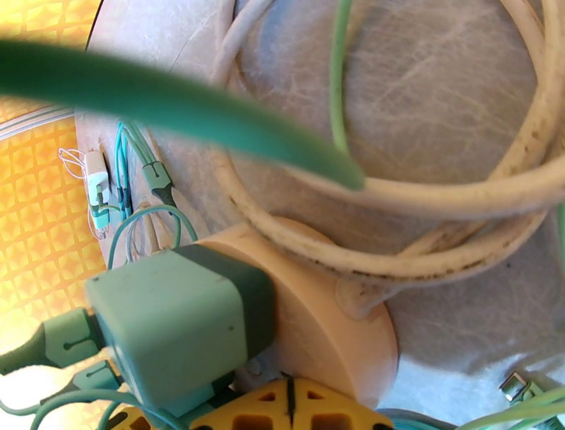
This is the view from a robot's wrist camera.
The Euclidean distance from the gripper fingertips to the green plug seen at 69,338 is 74mm.
